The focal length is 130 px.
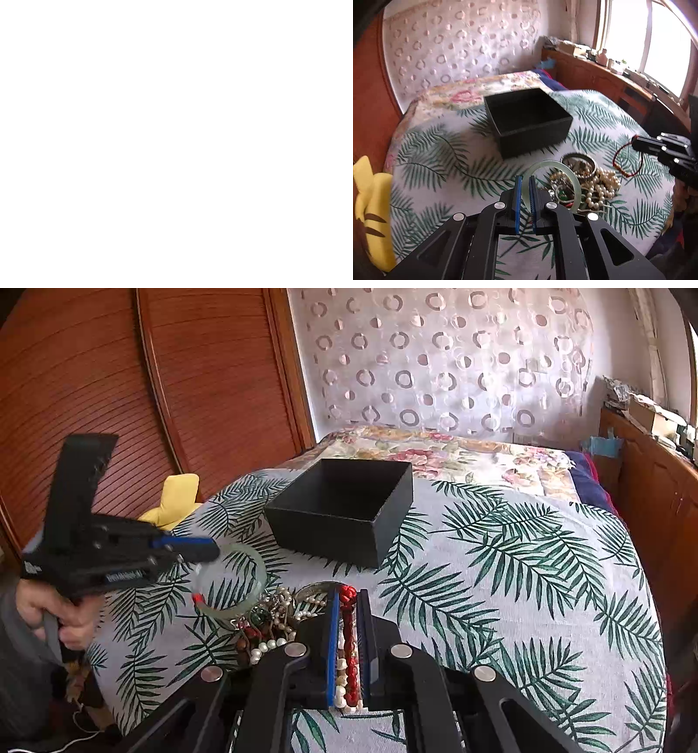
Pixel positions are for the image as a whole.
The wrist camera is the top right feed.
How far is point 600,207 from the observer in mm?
164

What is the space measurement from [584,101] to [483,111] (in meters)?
0.302

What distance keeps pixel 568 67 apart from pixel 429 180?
1.889 m

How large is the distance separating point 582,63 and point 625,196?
1.635m

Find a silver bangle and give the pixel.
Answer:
(580, 156)

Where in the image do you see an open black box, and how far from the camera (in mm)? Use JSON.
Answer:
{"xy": [527, 120], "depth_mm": 283}

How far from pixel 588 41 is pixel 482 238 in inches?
89.75

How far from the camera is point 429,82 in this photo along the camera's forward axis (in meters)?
1.404

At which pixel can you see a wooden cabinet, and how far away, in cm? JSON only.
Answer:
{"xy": [601, 78], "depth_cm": 113.6}

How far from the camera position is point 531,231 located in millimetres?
145

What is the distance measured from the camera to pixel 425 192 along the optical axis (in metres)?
0.163

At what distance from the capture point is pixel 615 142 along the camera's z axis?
25.8 cm

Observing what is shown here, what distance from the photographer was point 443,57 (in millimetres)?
1264

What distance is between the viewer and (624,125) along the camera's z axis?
1.008 feet

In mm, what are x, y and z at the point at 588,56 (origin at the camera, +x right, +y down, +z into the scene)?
(872, -1251, 1363)

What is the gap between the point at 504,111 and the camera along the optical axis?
0.909 feet

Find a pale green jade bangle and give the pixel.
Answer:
(573, 179)

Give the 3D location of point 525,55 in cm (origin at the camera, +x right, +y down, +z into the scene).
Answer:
(-0.7, -146.2, 175.4)

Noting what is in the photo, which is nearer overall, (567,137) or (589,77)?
(567,137)

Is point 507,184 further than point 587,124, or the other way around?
point 587,124

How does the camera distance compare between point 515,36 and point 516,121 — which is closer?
point 516,121

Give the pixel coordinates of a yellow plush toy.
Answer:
(372, 215)
